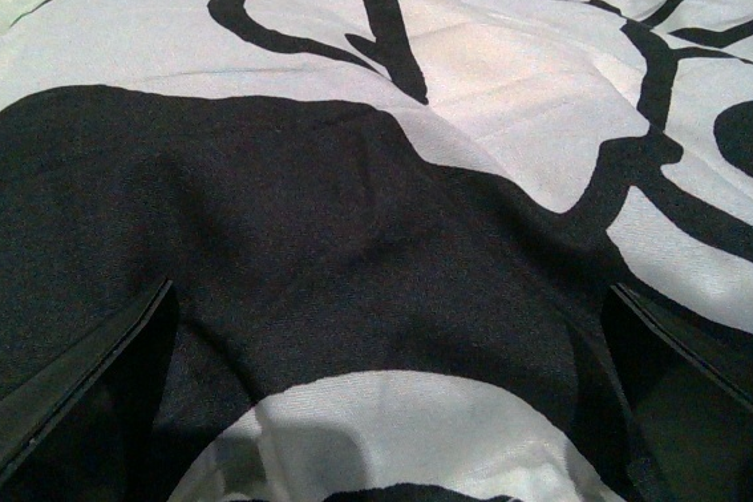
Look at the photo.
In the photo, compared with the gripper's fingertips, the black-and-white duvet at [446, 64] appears higher.
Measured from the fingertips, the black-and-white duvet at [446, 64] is 12.6 centimeters away.
